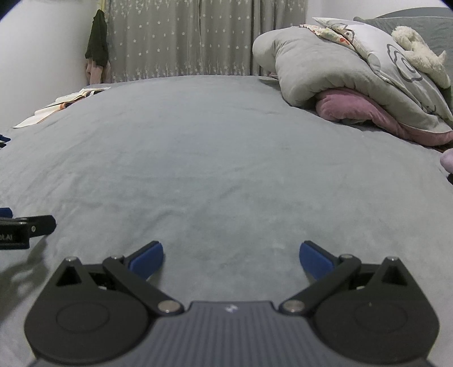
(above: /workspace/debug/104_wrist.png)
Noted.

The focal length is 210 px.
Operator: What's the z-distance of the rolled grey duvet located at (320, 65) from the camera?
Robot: 0.420m
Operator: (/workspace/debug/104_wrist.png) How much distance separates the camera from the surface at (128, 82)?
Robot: 1.155m
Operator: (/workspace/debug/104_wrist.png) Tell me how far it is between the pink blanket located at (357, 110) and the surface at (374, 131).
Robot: 0.074m
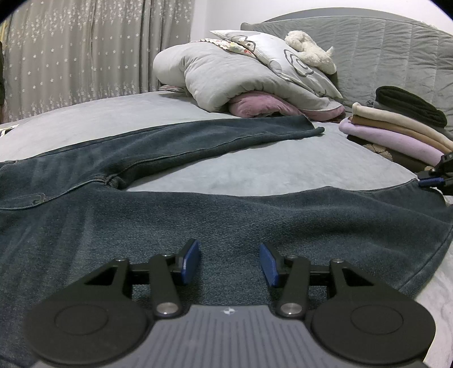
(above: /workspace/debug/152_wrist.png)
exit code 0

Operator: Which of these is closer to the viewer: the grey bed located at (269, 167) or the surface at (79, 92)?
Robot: the grey bed located at (269, 167)
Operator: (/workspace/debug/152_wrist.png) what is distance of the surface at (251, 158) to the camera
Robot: 0.347m
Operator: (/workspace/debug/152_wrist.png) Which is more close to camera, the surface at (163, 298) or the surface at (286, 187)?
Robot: the surface at (163, 298)
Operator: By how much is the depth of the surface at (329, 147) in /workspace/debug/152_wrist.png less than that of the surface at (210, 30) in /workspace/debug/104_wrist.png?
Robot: 1.318m
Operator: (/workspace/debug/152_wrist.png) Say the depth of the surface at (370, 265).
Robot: 0.145m
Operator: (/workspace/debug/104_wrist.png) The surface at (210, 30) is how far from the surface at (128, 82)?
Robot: 1.271m
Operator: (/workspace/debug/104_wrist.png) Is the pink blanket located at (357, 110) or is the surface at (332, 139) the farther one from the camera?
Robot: the pink blanket located at (357, 110)
